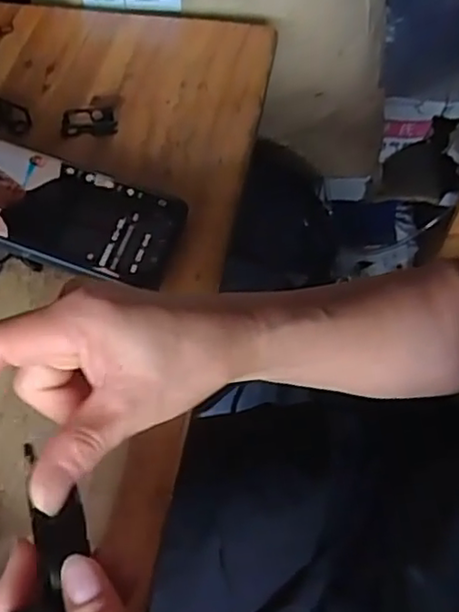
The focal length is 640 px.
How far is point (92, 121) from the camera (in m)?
0.469
